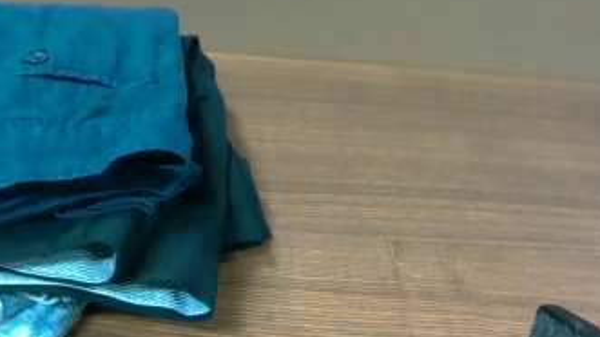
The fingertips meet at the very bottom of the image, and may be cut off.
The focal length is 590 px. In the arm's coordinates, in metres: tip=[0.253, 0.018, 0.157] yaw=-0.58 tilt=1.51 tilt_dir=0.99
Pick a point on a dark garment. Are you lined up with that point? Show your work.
Dark garment: pixel (164, 245)
Going straight down, the gripper lands: below the picture
Offset right in the picture ~ -0.033 m
Offset up in the picture ~ 0.155 m
Picture right, in the arm's axes = (cos(yaw), sin(yaw)) = (cos(-0.58), sin(-0.58)) = (0.836, -0.548)
Picture up, in the arm's axes = (-sin(yaw), cos(yaw)) = (0.548, 0.836)
Move = offset right * picture right + offset up * picture up = -0.033 * (0.836, -0.548) + 0.155 * (0.548, 0.836) = (0.057, 0.148) m
Goal = tip + move = (0.253, 0.018) + (0.057, 0.148) = (0.310, 0.166) m
Distance to move = sqrt(0.057**2 + 0.148**2) = 0.159 m
Lined up (within 0.02 m)? 0.159 >= 0.02, so no
